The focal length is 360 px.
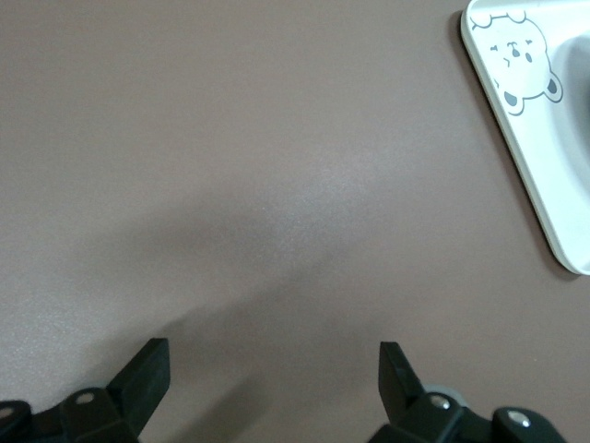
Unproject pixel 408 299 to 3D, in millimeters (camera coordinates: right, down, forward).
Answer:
(76, 50, 243)

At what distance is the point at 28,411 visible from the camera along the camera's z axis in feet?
0.34

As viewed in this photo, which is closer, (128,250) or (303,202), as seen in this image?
(128,250)

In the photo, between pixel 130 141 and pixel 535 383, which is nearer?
pixel 130 141

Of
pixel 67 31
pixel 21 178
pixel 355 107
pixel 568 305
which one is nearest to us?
pixel 21 178

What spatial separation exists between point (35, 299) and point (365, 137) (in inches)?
8.53

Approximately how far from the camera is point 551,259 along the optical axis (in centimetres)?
30.8

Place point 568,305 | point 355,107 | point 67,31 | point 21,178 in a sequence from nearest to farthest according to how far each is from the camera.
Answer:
point 21,178, point 67,31, point 355,107, point 568,305

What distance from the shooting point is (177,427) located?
0.18m

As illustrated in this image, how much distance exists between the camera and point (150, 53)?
0.682 feet

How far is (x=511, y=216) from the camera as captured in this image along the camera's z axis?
0.30 m

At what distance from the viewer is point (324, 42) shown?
25.8 centimetres

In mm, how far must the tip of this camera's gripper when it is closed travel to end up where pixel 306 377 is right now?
51

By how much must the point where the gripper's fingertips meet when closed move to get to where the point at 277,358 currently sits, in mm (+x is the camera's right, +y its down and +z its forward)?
(-1, 13, 38)

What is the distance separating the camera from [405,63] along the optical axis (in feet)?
0.94

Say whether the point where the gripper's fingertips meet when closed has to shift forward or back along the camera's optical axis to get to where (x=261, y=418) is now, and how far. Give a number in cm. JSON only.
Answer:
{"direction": "forward", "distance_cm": 2.8}

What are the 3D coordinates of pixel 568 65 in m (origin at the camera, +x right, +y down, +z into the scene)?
(0.283, -0.167, 0.372)

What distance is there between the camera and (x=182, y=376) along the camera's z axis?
0.596 ft

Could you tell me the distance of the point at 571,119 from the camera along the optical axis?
35.6 centimetres

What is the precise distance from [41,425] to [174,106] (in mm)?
165

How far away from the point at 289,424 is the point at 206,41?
0.763 ft

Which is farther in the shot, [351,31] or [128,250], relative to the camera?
[351,31]

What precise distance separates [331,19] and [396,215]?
0.15m

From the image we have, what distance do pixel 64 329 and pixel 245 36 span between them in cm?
20.1

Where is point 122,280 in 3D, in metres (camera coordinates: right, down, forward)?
(-0.089, 0.028, 0.180)

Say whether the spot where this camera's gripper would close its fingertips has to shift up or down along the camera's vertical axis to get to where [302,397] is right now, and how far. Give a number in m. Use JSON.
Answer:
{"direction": "down", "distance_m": 0.036}
